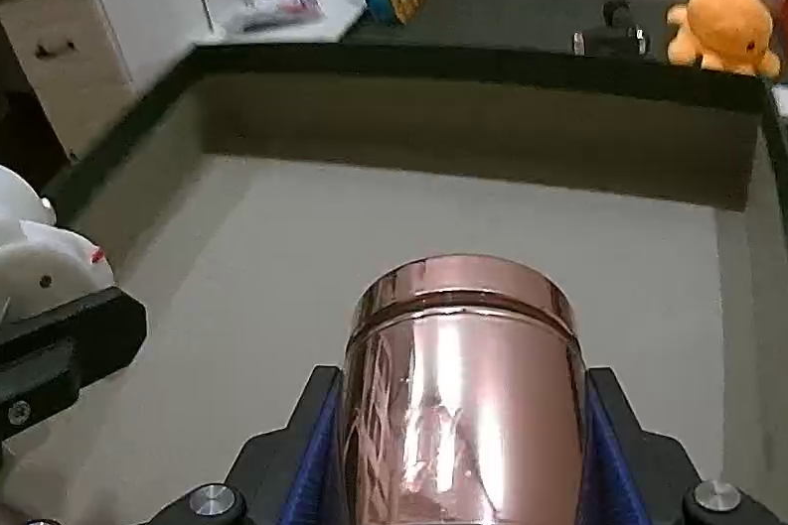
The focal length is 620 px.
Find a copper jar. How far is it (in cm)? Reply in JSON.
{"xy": [462, 417], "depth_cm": 8.8}
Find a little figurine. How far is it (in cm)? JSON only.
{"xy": [727, 27], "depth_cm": 84.2}
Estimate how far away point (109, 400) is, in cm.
20.2
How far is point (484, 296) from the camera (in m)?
0.105
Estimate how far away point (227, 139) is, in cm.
30.9
